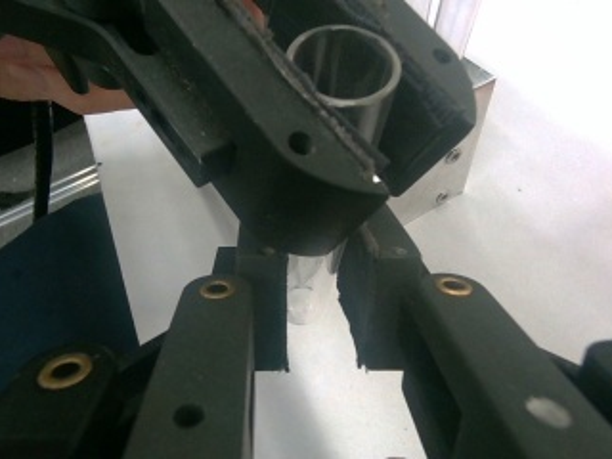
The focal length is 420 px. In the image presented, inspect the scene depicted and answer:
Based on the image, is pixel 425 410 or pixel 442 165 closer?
pixel 425 410

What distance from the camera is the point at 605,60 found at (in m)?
0.27

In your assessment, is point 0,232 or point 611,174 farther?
point 0,232

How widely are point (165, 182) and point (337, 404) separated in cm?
17.2

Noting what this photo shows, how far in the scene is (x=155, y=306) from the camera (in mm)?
215

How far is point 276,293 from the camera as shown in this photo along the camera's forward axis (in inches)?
3.22

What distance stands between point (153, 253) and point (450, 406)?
0.20 metres

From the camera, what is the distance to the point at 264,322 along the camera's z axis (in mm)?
83

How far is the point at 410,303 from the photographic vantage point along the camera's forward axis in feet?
0.25

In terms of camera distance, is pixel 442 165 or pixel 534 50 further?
pixel 534 50

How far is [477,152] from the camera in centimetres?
24.5

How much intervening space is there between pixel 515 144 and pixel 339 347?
0.16 metres

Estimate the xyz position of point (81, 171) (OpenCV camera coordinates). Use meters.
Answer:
(-0.639, -0.166, 1.142)

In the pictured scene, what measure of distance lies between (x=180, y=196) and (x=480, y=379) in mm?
230

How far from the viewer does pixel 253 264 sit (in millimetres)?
80

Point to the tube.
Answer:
(310, 278)

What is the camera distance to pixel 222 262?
0.304 ft

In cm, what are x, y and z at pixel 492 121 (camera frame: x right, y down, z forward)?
(11.2, -6.5, 25.7)
